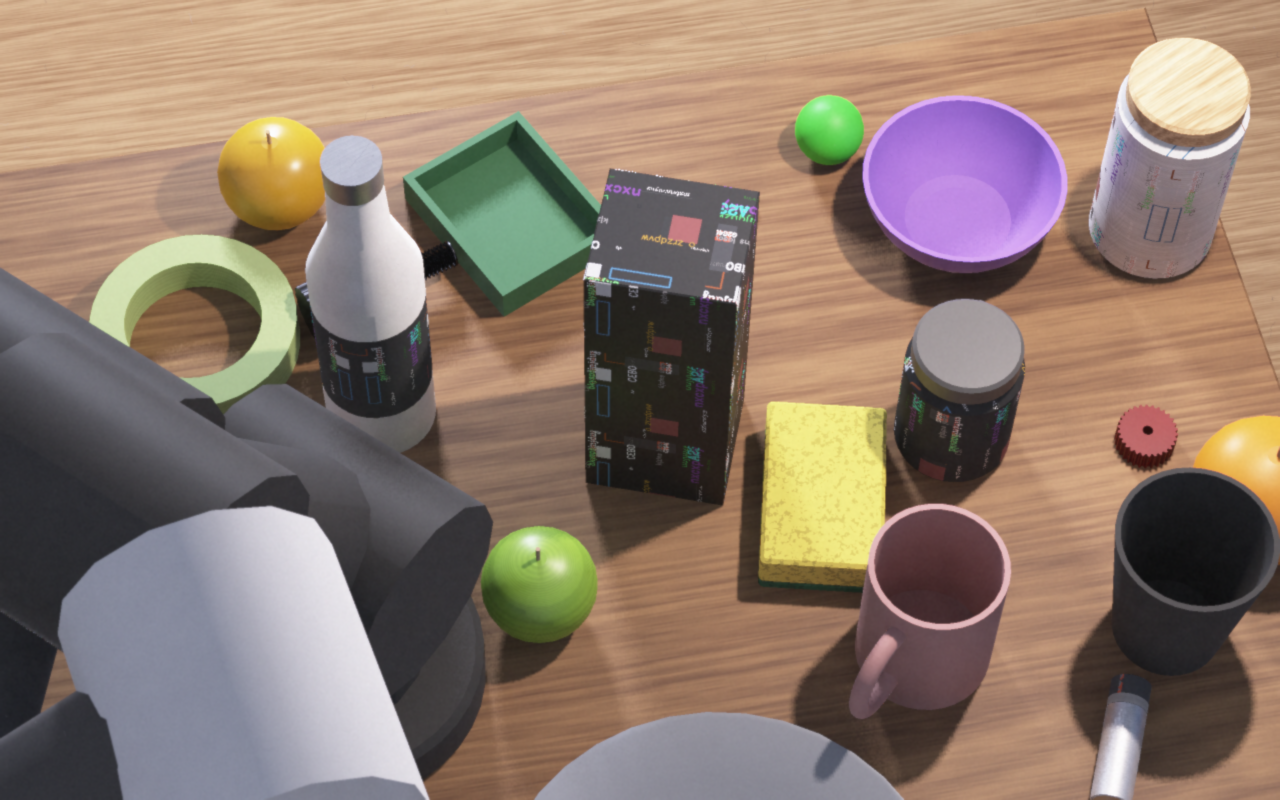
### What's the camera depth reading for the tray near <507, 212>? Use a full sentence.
From the lens, the tray near <507, 212> is about 5.6 ft away.

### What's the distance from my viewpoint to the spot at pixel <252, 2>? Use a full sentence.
The depth of the spot at pixel <252, 2> is 9.0 ft.

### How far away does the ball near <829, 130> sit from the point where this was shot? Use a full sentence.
Along the camera's viewing axis, the ball near <829, 130> is 5.6 ft out.

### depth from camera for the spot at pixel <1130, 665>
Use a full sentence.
The depth of the spot at pixel <1130, 665> is 5.1 ft.

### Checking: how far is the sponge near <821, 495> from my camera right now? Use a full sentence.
The distance between the lens and the sponge near <821, 495> is 5.2 ft.

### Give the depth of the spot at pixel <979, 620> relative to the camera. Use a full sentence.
The distance from the camera to the spot at pixel <979, 620> comes out to 4.8 ft.

